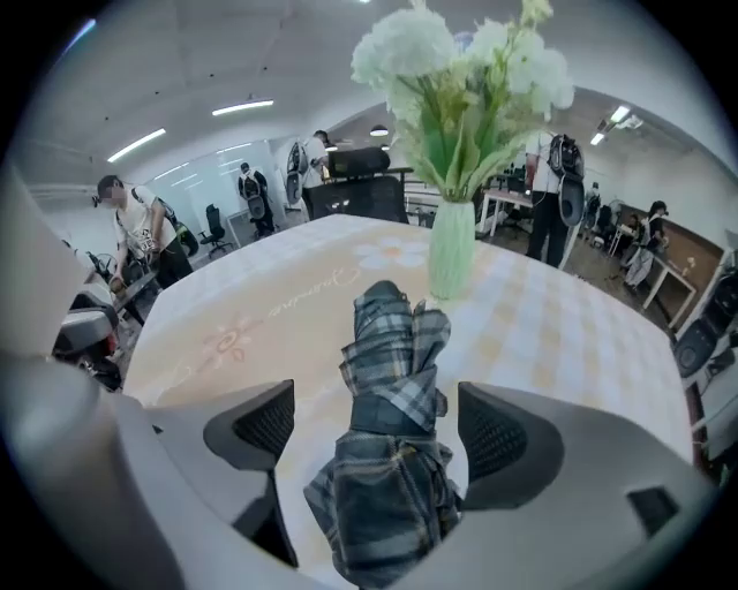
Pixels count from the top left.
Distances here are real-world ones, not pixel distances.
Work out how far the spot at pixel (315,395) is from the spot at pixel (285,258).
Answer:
around 36.7 centimetres
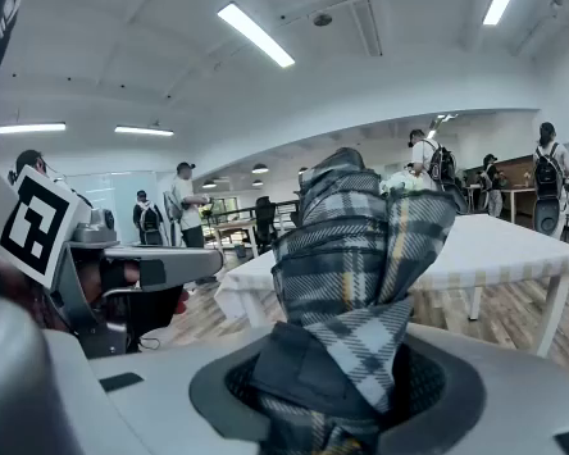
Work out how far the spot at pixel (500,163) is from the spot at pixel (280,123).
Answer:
around 487.1 centimetres
